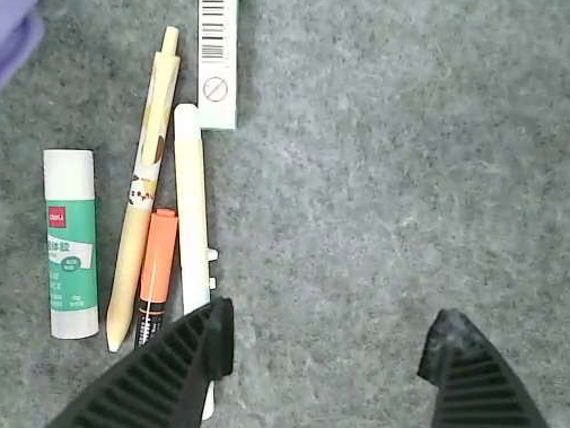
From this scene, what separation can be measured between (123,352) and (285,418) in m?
0.082

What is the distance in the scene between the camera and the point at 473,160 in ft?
0.766

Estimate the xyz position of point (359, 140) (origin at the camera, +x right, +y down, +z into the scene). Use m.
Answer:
(0.034, -0.033, 0.232)

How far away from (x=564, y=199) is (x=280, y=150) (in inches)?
5.16

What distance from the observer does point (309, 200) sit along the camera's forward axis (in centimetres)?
23.3

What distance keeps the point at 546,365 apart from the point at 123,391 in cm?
21.3

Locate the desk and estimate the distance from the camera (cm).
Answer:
(412, 130), 23.2 cm

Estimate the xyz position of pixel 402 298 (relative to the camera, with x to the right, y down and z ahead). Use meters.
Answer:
(0.054, 0.039, 0.236)

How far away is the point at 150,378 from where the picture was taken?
9.8 centimetres

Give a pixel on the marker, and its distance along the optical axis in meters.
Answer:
(158, 259), 0.222 meters

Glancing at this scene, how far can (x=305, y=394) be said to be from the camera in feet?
0.779

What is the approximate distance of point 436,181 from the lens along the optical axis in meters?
0.234

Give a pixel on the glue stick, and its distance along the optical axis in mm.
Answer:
[69, 244], 215 mm

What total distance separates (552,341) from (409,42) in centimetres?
15.2

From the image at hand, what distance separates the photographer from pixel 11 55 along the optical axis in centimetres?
21.6

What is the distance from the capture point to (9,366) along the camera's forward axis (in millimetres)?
236

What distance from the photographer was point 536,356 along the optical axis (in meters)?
0.238
